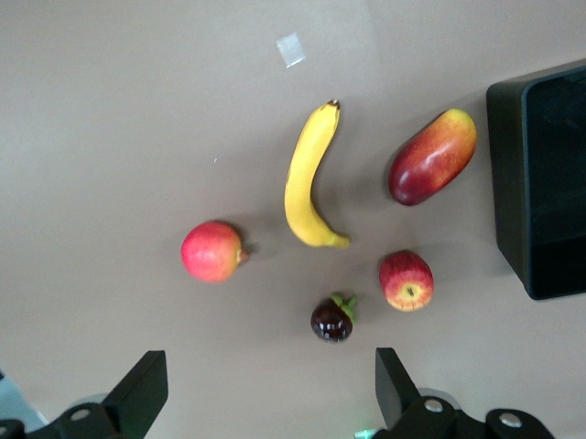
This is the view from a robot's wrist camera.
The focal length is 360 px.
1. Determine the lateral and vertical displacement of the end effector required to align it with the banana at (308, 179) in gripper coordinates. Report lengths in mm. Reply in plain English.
The sideways and vertical offset from the gripper's axis to the banana at (308, 179) is 24 millimeters to the right and 91 millimeters up.
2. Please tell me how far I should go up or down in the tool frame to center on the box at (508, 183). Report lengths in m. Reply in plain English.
The up/down move of the end effector in its own frame that lines it up with the box at (508, 183) is 0.086 meters up.
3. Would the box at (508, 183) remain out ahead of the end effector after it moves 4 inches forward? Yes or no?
yes
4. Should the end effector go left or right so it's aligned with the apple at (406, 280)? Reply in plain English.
The apple at (406, 280) lies to the gripper's right.
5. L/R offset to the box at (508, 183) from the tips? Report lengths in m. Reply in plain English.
The lateral offset of the box at (508, 183) from the gripper fingertips is 0.244 meters to the right.
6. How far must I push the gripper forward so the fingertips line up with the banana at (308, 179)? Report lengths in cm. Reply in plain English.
The along-axis distance from the fingertips to the banana at (308, 179) works out to 27.0 centimeters.
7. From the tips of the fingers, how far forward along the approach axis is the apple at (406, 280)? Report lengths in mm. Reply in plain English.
Looking down the gripper's axis, the fingertips are behind the apple at (406, 280) by 274 millimeters.
